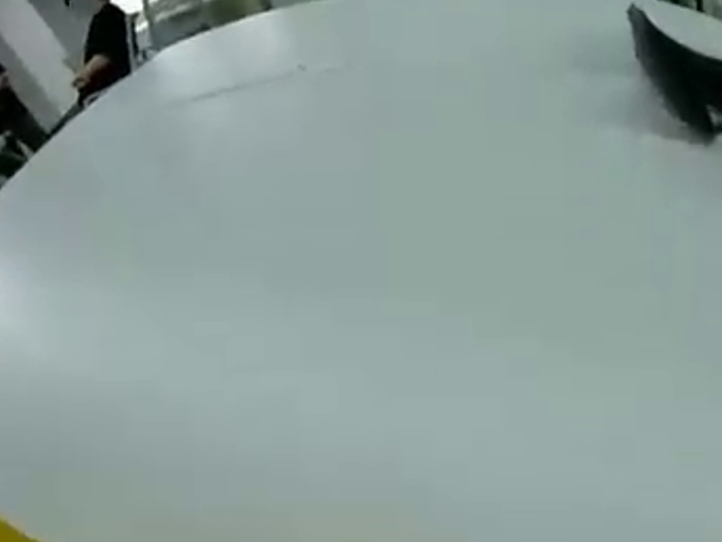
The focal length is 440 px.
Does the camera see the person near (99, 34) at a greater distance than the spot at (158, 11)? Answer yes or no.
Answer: No.
